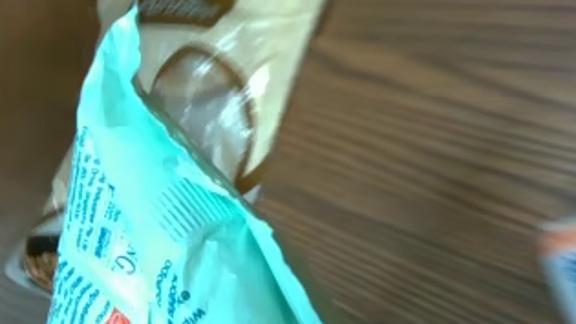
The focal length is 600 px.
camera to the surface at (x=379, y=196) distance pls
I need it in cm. Approx. 26.1 cm
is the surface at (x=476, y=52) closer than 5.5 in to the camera No
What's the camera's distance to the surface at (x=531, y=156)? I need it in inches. Approx. 9.0 in
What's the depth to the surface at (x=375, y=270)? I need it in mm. Approx. 258 mm
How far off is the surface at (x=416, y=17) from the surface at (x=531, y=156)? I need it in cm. Approx. 7.7 cm
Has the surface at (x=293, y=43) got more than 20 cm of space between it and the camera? Yes
